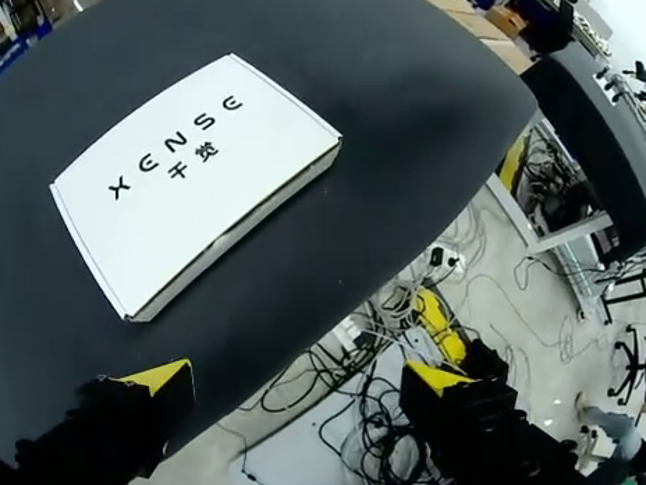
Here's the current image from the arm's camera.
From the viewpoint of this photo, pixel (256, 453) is 705 mm away.
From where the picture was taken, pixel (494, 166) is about 300 mm away.
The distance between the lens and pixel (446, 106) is 309 mm.
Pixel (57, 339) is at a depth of 159 mm.
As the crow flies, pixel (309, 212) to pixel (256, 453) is 831 mm.
